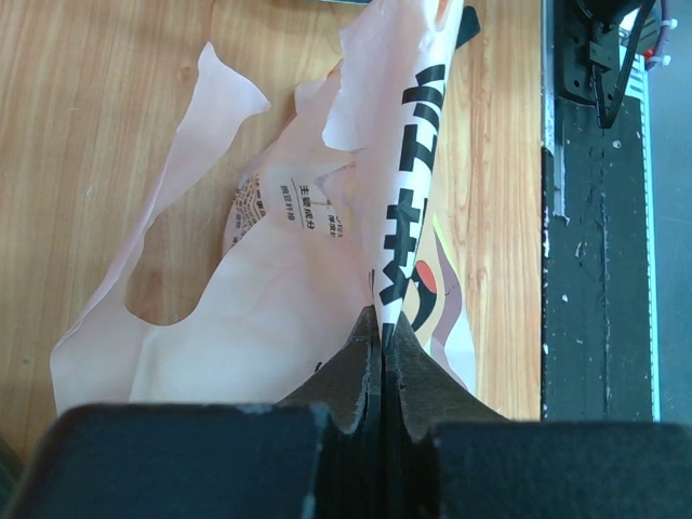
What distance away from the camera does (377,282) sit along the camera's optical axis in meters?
0.116

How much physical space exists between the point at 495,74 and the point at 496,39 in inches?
1.16

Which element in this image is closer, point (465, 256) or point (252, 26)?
point (252, 26)

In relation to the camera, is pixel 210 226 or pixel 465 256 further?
pixel 465 256

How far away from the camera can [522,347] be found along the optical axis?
0.329 m

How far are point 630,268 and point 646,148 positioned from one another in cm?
11.8

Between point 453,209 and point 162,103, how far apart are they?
0.190 m

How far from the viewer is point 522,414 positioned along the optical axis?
0.322 meters

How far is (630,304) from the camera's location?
37.0 cm

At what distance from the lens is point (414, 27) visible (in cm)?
11.7

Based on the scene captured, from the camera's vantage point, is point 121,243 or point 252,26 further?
point 252,26

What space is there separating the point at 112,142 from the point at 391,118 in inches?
7.30

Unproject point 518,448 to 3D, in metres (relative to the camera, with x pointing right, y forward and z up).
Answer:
(0.012, 0.032, -0.013)

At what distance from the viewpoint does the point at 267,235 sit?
21.2 centimetres

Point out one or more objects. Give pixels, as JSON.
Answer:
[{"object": "litter bag", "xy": [267, 324]}]

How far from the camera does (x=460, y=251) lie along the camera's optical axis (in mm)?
319

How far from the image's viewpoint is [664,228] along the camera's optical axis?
40.0 centimetres

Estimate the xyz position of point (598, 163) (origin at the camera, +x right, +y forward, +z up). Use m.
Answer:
(0.214, 0.378, 0.081)
